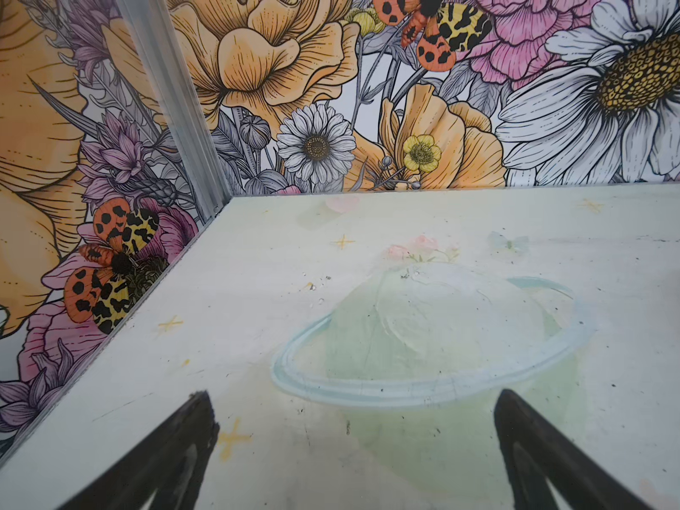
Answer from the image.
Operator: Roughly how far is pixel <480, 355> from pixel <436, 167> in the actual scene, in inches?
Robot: 12.4
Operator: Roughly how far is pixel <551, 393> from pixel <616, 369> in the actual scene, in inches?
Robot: 2.2
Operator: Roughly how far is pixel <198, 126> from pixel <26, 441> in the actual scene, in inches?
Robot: 15.6
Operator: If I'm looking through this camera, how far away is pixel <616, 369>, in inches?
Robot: 8.0
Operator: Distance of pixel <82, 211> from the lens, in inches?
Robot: 12.7
